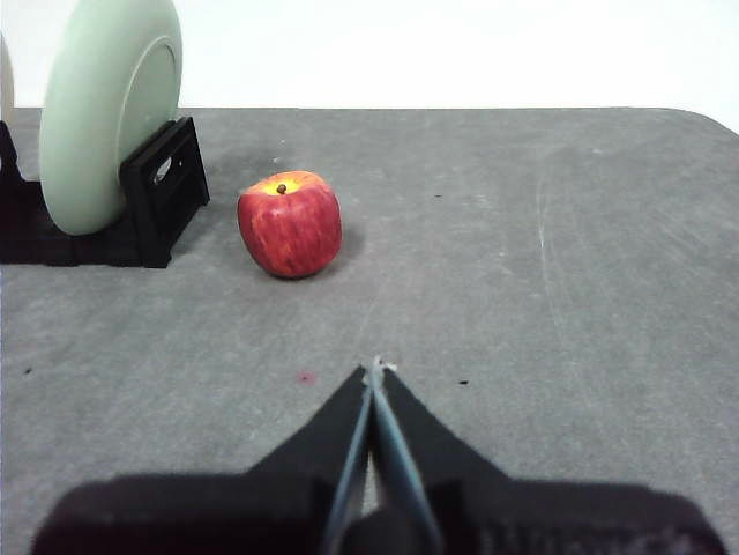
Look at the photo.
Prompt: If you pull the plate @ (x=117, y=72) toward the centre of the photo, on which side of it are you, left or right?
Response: Right.

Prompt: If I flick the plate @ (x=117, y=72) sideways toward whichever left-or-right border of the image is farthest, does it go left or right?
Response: Right.

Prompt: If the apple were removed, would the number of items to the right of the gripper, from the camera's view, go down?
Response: No.

